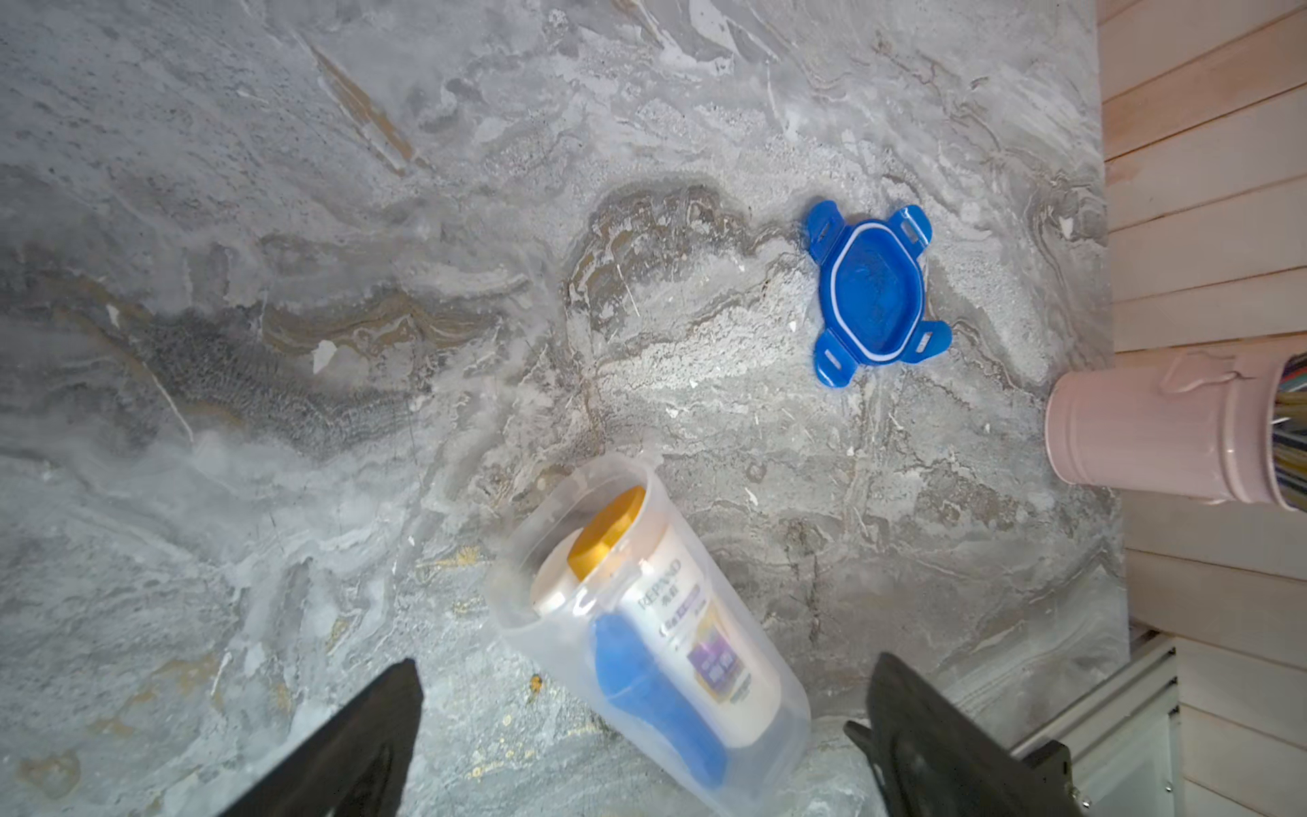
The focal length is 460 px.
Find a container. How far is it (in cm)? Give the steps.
Position in the image: (1168, 429)
Edge pixels: (1165, 492), (1169, 363)
Apparent size = sqrt((1169 - 1165)^2 + (492 - 363)^2) = 129 px
Actual size ≈ 8.4 cm
Depth = focal length * actual size / apparent size = 460 * 8.4 / 129 = 30.0 cm
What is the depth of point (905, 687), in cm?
8.1
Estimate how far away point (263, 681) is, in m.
0.174
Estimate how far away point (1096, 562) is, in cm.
40.3
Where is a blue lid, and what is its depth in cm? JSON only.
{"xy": [868, 259], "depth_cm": 29.0}
